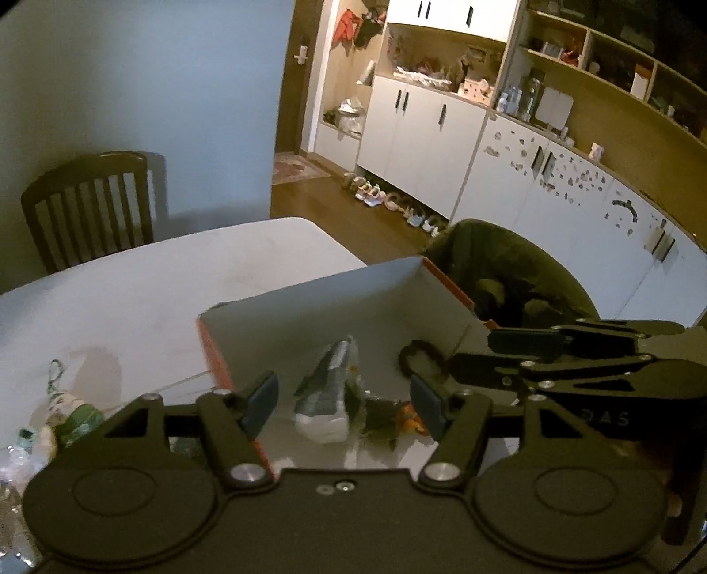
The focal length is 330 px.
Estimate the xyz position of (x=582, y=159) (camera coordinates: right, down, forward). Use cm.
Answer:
(117.8, -71.2, 122.9)

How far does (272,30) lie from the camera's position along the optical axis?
2.805 ft

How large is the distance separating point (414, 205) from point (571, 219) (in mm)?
1162

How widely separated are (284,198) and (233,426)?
7.776 ft

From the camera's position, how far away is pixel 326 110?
8.685ft

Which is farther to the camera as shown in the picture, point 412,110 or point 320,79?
point 320,79

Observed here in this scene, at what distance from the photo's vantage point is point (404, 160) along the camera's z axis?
2.142 m

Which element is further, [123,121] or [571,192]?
[571,192]

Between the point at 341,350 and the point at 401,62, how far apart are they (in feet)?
8.511

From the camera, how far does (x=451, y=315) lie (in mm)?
384

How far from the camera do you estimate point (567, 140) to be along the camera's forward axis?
1419mm

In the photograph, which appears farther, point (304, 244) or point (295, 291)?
point (304, 244)

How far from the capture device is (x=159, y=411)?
0.080m

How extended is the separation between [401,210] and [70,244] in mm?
2109

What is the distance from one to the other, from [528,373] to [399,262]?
0.899ft

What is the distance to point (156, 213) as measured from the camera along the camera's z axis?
3.516ft

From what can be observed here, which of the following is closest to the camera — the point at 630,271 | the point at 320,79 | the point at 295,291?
the point at 295,291

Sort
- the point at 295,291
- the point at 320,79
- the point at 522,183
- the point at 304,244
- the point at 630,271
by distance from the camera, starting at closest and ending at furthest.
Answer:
1. the point at 295,291
2. the point at 304,244
3. the point at 630,271
4. the point at 522,183
5. the point at 320,79

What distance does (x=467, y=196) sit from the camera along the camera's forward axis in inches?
73.31

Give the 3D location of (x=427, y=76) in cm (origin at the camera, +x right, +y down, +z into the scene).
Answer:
(54.6, -154.9, 183.6)

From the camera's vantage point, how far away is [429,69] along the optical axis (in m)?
1.927

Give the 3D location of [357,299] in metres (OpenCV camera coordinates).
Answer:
(0.011, -0.002, 0.385)

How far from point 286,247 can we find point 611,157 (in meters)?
1.887
